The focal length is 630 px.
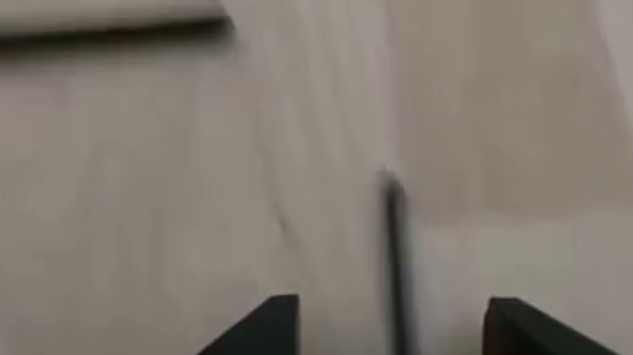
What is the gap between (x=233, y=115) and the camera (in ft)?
0.40

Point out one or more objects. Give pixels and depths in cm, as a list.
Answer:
- thin brush (397, 307): 11.2 cm

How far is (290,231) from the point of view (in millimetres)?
114

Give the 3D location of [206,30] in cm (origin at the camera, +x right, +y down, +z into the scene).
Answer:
(-2.1, -2.9, 12.6)

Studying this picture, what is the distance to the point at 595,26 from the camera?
13.6 cm

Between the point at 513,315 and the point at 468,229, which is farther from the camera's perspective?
the point at 468,229

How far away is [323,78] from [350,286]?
4.1cm

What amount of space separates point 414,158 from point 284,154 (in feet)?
0.08

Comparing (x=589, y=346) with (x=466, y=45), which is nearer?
(x=589, y=346)

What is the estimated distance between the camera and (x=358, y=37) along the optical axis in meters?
0.13

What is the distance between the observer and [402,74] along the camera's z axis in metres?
0.13

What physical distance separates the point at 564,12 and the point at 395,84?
1.66 inches

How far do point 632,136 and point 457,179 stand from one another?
0.04m

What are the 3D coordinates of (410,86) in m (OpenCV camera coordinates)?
(0.019, -0.018, 0.127)

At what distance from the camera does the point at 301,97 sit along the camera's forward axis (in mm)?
123

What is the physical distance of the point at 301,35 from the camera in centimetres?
12.8

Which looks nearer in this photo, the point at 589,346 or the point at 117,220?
the point at 589,346

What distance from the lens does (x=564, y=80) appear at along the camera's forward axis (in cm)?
13.1
